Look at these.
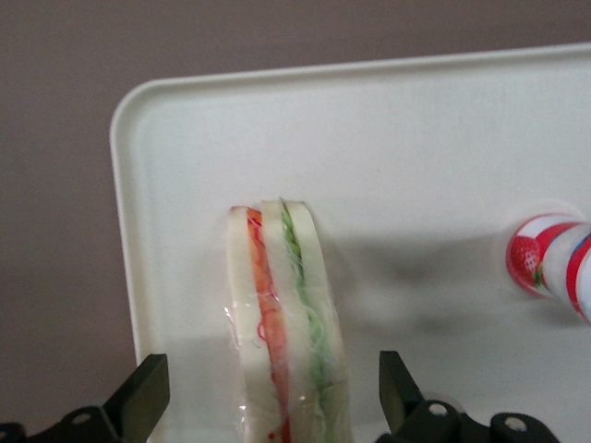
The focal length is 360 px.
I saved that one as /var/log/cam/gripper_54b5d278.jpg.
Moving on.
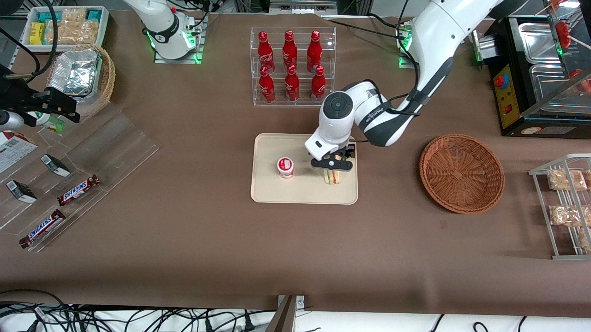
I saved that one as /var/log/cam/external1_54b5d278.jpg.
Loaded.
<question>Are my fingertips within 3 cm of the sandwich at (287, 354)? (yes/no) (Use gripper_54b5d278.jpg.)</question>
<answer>yes</answer>
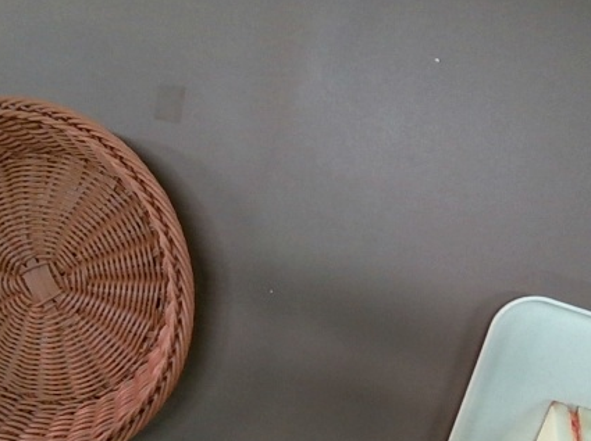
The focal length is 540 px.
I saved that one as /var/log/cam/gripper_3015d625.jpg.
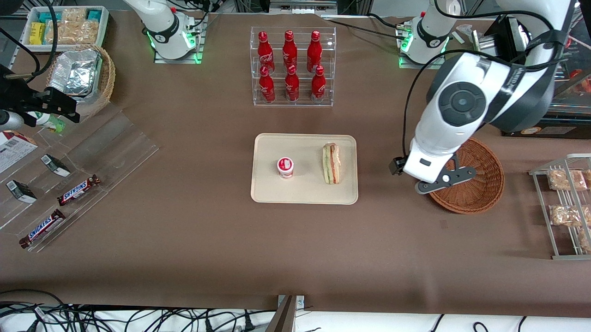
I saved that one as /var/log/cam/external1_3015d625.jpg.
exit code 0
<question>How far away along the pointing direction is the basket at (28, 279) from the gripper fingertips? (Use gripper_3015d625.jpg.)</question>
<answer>30.5 cm</answer>
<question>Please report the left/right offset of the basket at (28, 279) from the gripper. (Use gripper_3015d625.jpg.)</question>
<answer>left 22.9 cm</answer>
